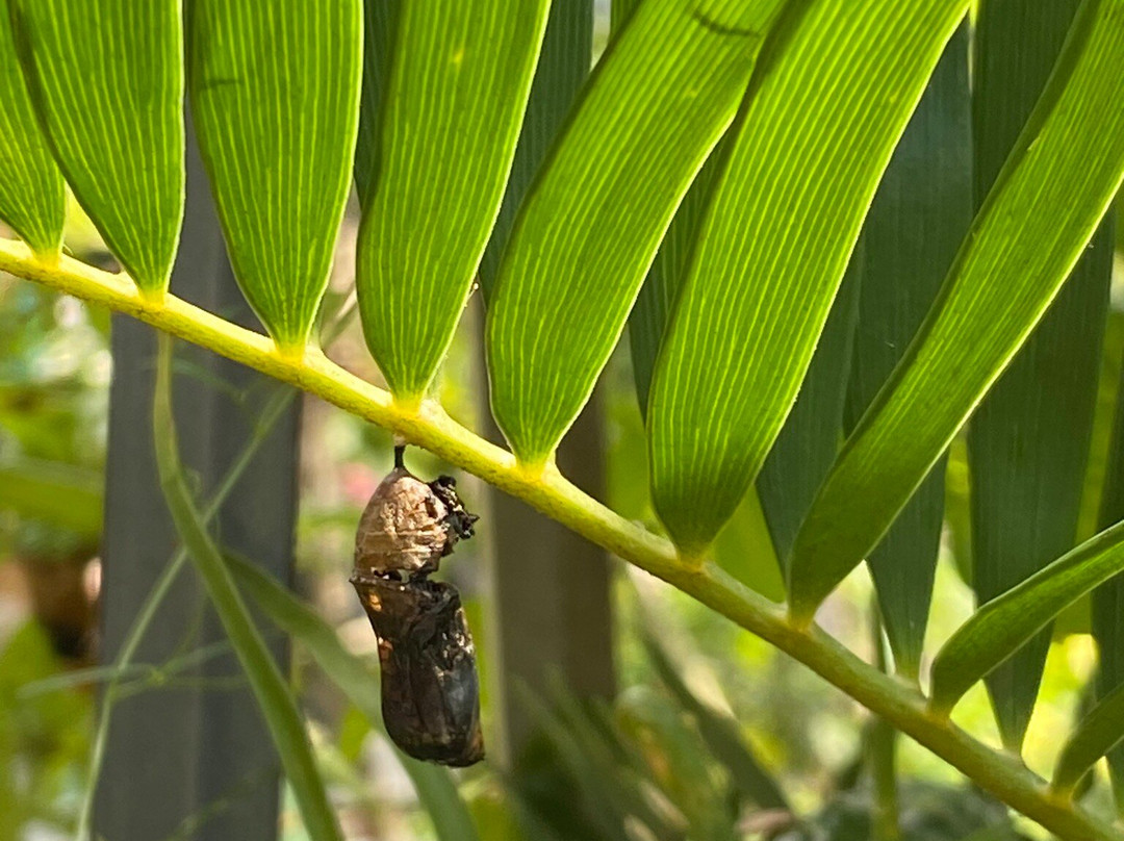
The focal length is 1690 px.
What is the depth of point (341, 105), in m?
0.133
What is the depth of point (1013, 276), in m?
0.135
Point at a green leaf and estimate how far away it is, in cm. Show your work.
Pixel: (898, 311)
Edges: (898, 671), (966, 24)
Span in pixels = sqrt((966 - 898)^2 + (671 - 24)^2) = 651 px
Actual span: about 6.1 cm
Distance = focal length * actual span / span in pixels = 1690 * 6.1 / 651 = 15.8 cm
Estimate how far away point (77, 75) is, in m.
0.130
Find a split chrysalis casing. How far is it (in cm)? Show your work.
Pixel: (418, 617)
Edges: (396, 451), (443, 764)
Span in pixels = sqrt((443 - 396)^2 + (764 - 451)^2) = 317 px
Actual span: about 2.8 cm
Distance = focal length * actual span / span in pixels = 1690 * 2.8 / 317 = 14.9 cm
